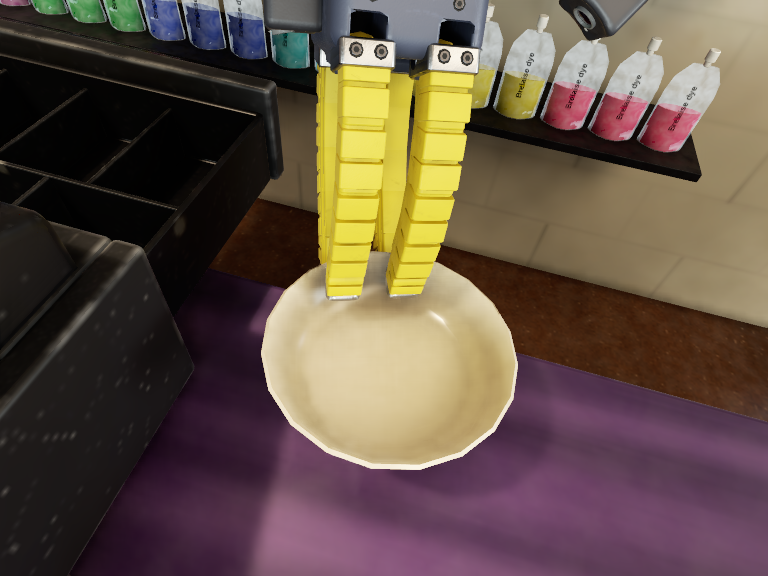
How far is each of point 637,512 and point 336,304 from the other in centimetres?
18.1

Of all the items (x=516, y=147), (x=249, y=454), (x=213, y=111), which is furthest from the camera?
(x=516, y=147)

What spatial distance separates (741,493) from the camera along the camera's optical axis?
0.808 feet

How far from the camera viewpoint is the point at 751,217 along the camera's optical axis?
4.178 feet

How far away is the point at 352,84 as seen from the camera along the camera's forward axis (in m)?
0.160

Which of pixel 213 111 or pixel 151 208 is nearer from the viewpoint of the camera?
pixel 151 208

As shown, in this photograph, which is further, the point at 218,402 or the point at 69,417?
the point at 218,402

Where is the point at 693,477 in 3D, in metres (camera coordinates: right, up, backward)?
(0.162, -0.099, -0.250)

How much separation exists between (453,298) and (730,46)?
115.2 centimetres

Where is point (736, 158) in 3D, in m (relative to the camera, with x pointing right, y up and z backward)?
(0.865, 0.318, -1.171)

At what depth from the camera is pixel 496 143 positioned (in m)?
1.312

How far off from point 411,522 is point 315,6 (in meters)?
0.221

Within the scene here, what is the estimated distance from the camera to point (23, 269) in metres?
0.150

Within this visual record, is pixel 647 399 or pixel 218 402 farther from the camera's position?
pixel 647 399

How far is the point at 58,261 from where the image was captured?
0.162m

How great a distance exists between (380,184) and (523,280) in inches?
58.05

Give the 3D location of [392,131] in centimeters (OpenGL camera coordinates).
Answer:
(0.4, 7.9, -23.9)

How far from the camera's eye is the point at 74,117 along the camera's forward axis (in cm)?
31.8

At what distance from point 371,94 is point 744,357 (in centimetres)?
172.3

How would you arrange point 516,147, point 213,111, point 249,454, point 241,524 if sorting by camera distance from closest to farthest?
point 241,524 → point 249,454 → point 213,111 → point 516,147

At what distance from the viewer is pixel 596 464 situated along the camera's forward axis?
249 mm

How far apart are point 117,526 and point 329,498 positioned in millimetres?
94

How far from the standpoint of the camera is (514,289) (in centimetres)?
154.8
